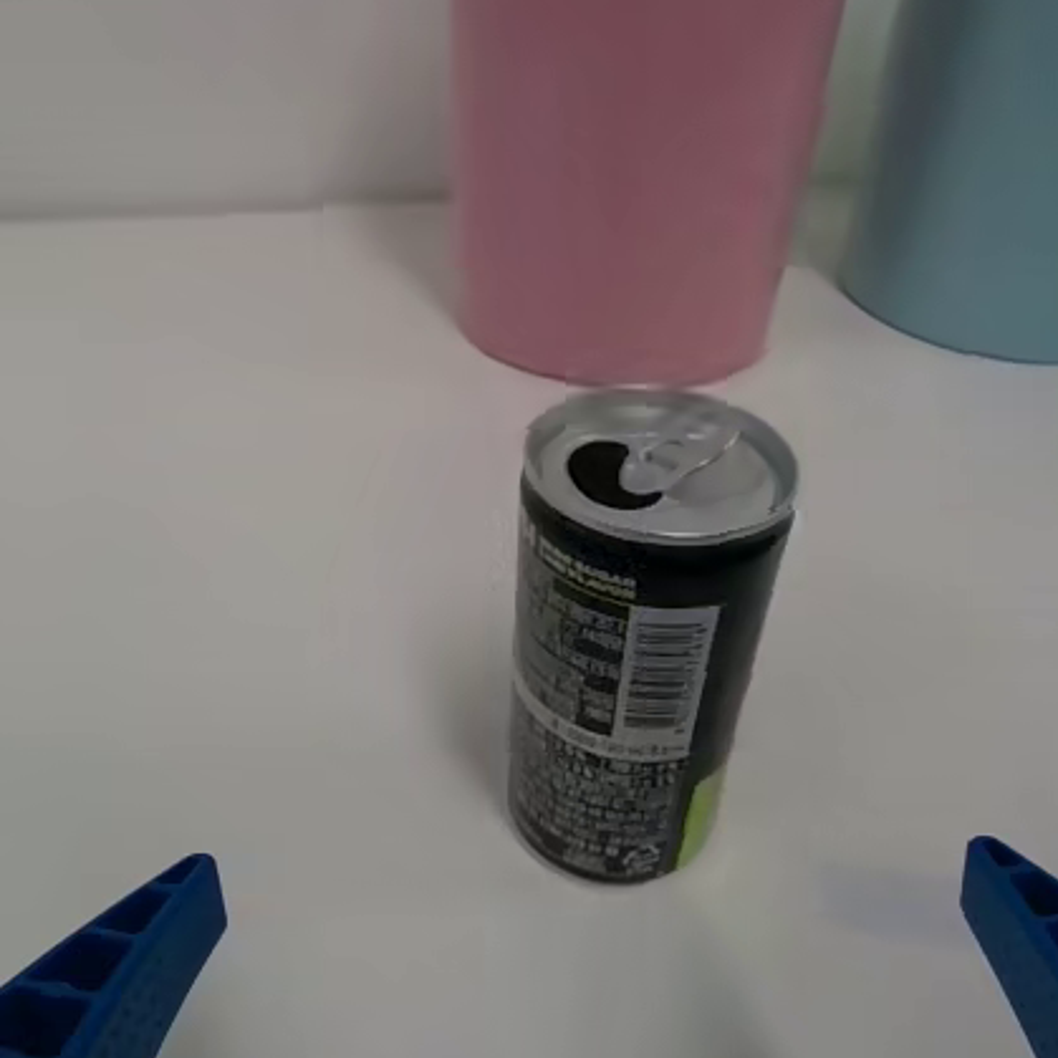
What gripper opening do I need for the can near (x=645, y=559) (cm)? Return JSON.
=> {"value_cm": 4.8}
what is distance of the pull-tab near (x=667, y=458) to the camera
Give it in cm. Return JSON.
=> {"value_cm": 19.2}
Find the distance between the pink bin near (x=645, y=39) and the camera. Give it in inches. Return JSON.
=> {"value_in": 13.3}
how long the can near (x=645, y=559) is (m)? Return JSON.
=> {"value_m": 0.111}
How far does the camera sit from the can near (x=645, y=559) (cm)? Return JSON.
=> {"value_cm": 17.1}
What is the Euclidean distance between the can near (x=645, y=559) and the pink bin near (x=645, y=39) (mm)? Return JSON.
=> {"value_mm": 248}
